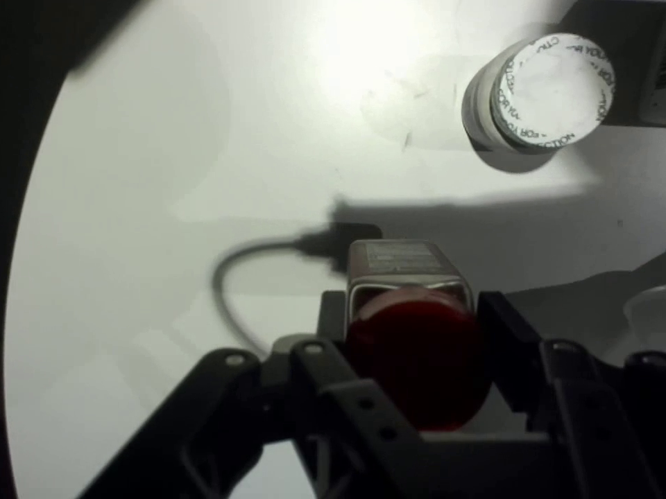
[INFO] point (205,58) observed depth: 284 millimeters
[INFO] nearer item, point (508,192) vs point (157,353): Point (508,192)
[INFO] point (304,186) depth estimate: 293 millimeters
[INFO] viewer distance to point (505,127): 194 millimeters
